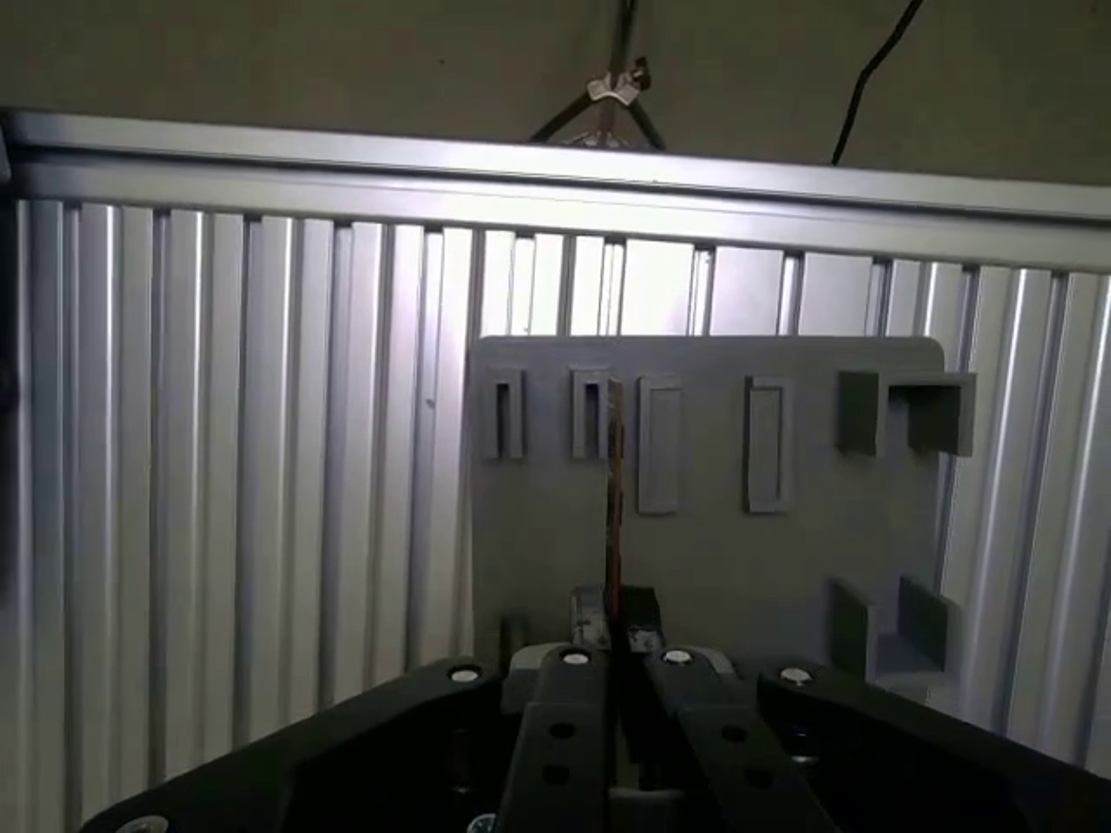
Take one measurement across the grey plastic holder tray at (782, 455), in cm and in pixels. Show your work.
True size ≈ 20.6 cm
Edges: (472, 505), (936, 513)
Size in the image = √((936 - 472)² + (513 - 505)²) = 464 px
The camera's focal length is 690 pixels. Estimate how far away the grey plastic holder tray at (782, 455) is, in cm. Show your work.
Distance from the camera = focal length × true size / size in the image = 690 × 20.6 / 464 = 30.6 cm
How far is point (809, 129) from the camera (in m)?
1.021
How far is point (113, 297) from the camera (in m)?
0.300
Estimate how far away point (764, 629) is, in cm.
30.6
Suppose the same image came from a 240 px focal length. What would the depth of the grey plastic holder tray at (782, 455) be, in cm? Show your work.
Distance from the camera = focal length × true size / size in the image = 240 × 20.6 / 464 = 10.7 cm
